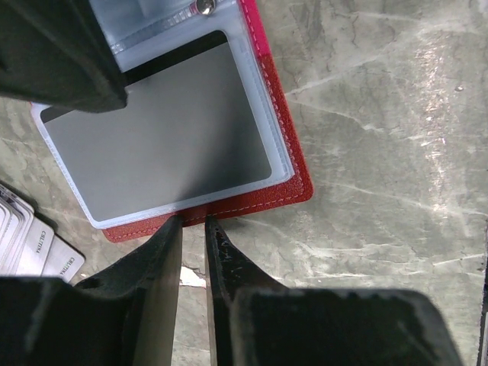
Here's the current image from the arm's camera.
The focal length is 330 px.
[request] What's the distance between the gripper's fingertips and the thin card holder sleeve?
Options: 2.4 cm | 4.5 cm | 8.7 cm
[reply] 4.5 cm
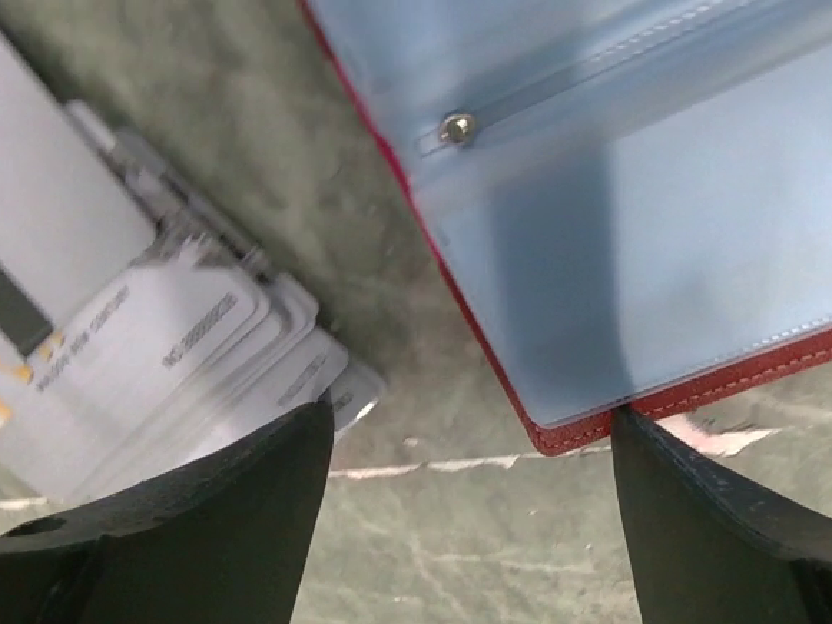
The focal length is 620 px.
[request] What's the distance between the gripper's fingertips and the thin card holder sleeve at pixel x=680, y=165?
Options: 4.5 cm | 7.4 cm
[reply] 7.4 cm
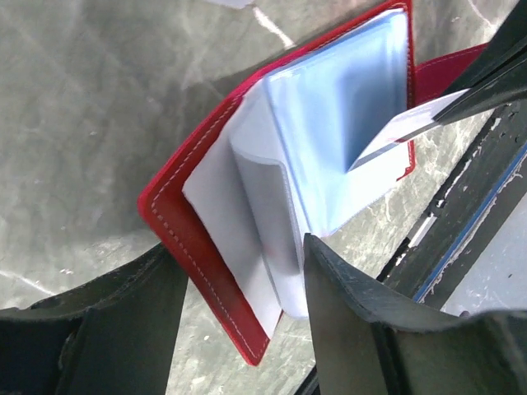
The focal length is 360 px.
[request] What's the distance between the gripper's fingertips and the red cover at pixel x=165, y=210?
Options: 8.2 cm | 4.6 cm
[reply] 4.6 cm
